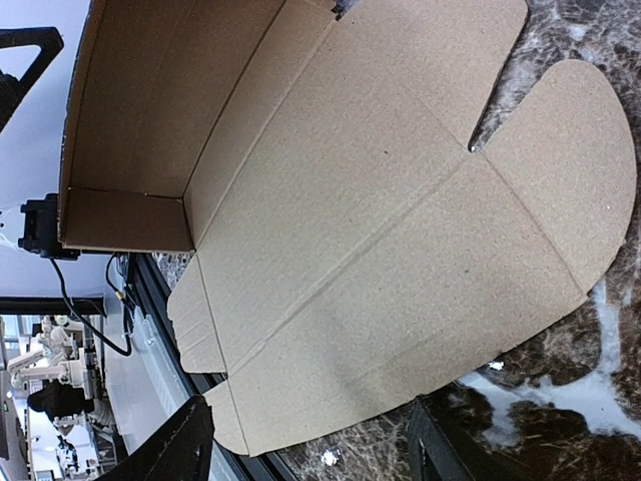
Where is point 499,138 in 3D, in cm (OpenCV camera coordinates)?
(5.1, -2.8, 8.0)

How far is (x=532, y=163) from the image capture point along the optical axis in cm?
7.3

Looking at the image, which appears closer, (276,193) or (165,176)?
(276,193)

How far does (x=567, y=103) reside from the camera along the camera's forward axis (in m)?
0.065

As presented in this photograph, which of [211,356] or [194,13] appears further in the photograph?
[211,356]

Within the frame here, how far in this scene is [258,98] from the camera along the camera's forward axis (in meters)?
0.169

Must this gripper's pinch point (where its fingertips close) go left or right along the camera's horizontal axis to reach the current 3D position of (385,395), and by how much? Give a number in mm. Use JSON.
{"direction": "right", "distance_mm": 24}

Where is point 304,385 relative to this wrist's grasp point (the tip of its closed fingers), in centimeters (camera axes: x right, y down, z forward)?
(-0.3, 0.9, 4.3)

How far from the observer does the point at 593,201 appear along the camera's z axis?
0.061m

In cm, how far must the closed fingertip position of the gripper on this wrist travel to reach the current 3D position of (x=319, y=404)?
3.8

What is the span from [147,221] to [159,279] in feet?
0.349

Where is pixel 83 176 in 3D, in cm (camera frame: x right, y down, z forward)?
(-14.8, -4.2, 18.6)

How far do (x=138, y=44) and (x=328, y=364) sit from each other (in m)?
0.176

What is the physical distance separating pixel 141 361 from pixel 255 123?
13.03 inches

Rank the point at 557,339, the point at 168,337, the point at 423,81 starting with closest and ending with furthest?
the point at 557,339
the point at 423,81
the point at 168,337

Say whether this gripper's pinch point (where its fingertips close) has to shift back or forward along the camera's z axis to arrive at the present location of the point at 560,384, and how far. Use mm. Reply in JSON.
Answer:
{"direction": "back", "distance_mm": 29}

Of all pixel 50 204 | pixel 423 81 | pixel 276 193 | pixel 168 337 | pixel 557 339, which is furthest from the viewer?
pixel 50 204

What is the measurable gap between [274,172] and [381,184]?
0.208ft

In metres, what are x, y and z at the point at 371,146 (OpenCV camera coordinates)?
(0.021, -0.033, 0.114)

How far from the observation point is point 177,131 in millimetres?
195

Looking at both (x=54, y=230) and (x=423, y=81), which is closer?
(x=423, y=81)

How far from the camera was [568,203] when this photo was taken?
0.217 feet

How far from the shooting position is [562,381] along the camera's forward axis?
6.4 centimetres

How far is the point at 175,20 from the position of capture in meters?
0.138

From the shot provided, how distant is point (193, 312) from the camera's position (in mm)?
228

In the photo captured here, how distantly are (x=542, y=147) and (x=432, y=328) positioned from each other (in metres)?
0.059

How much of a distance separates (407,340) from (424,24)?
0.105 metres
